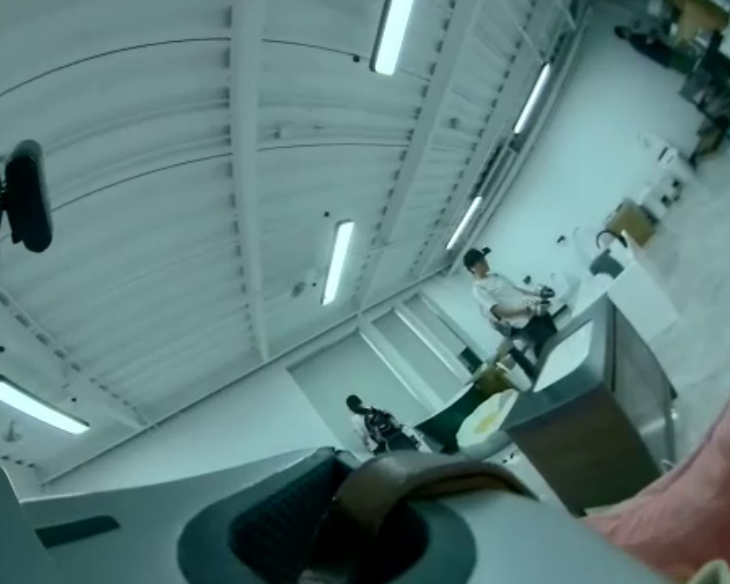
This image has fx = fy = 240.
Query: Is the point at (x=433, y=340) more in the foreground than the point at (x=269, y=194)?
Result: No
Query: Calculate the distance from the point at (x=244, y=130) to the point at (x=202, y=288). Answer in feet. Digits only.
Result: 4.6
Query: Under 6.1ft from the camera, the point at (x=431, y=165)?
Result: No
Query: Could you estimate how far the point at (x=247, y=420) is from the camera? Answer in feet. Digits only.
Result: 8.8
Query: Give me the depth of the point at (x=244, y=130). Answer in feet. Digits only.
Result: 4.1
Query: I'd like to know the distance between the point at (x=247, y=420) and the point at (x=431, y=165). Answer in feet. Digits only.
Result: 13.6
